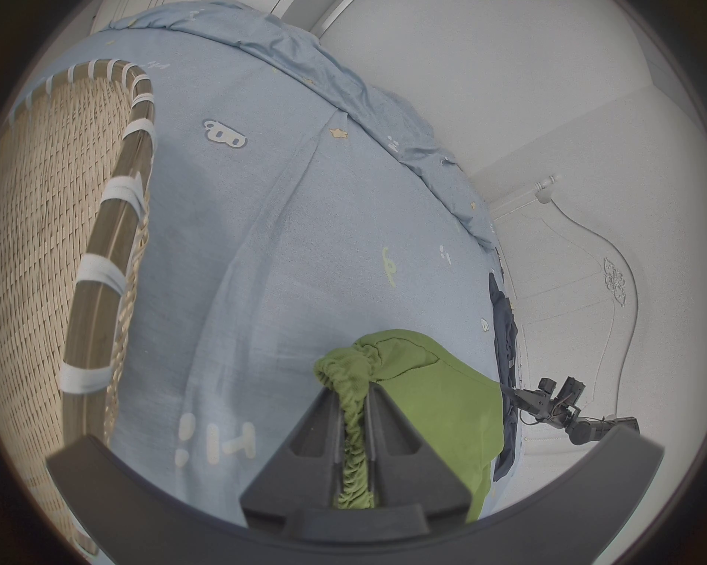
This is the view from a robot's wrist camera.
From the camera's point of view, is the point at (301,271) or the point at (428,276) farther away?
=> The point at (428,276) is farther.
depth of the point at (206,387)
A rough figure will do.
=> 3 in, roughly.
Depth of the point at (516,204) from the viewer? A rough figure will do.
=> Looks like 36 in.
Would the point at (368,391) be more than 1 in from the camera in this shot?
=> yes
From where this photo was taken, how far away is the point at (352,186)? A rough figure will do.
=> It's 9 in away.
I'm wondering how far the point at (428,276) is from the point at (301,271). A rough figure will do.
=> Roughly 8 in.
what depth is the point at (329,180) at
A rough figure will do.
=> Somewhere near 8 in.
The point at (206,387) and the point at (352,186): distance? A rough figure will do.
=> approx 10 in
